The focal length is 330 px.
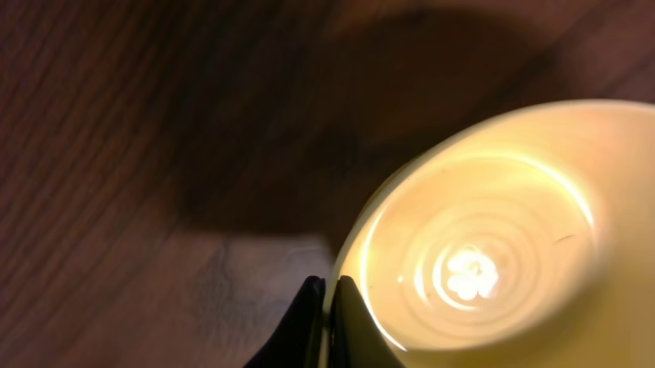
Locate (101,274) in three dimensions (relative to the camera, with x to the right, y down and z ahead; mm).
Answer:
(-86, 35, 126)

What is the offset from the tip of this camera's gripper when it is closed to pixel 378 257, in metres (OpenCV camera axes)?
(0.019, -0.009, 0.021)

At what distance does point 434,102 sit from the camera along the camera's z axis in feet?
0.36

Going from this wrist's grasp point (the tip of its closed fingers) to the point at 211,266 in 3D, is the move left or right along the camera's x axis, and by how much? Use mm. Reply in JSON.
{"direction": "left", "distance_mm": 43}

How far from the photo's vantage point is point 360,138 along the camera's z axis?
0.374 ft

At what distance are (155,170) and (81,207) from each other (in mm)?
32

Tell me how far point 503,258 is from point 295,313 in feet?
0.28

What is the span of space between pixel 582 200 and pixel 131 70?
0.531ft

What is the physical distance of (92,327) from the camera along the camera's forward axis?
132mm

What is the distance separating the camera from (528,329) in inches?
5.09

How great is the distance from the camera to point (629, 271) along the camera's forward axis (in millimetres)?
120

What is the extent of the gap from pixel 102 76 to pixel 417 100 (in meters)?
0.11

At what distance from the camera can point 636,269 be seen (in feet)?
0.39

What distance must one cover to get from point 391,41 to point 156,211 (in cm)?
10.1

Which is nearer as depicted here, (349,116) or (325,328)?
(325,328)

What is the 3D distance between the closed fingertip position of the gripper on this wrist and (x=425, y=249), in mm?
44

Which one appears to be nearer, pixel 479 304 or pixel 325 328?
pixel 325 328

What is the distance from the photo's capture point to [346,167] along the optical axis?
0.12 metres

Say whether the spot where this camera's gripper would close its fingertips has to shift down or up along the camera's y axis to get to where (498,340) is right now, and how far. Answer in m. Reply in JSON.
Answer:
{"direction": "down", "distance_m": 0.028}

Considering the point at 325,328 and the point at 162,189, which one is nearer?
the point at 325,328

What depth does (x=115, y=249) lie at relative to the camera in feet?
0.41

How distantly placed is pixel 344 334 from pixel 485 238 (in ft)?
0.25

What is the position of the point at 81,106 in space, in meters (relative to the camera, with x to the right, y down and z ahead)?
(-0.083, -0.026, 0.112)

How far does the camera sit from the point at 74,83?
111 millimetres

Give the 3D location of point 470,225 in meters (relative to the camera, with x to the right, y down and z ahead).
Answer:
(0.051, 0.015, 0.116)
